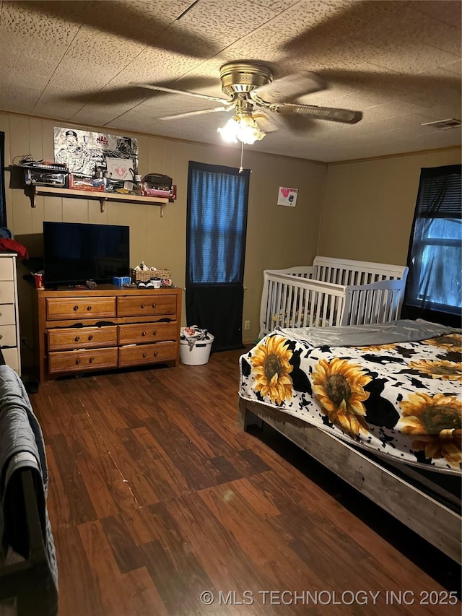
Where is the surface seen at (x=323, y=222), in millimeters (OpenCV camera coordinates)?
(1137, -1061, 5043)

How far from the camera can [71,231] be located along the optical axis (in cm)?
349

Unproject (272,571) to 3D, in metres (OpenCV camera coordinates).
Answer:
(0.17, 1.10, 1.71)

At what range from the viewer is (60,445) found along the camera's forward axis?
2549 mm

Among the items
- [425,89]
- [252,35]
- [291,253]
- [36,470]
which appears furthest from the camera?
[291,253]

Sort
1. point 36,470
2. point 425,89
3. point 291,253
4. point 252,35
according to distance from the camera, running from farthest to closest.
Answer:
point 291,253 → point 425,89 → point 252,35 → point 36,470

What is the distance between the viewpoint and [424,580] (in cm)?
169

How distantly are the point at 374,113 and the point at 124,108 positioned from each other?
178 cm

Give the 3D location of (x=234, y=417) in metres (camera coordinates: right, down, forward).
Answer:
(0.03, 0.82, 3.07)

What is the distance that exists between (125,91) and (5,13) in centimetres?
101

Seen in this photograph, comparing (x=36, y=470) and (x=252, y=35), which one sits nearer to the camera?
(x=36, y=470)

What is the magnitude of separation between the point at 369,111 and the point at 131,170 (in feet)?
7.15

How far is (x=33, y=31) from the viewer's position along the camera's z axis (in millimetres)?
1807

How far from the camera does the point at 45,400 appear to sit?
10.4 feet

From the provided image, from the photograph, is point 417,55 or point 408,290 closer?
point 417,55

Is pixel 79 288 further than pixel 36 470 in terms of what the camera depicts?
Yes

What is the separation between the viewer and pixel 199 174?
422 cm

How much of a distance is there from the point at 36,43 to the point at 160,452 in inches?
89.9

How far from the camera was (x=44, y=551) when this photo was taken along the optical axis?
2.62 feet

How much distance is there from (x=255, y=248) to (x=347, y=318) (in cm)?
153

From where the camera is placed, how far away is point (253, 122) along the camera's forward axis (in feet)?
7.32

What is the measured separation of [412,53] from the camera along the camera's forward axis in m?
1.83

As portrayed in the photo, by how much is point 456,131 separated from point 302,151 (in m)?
1.53
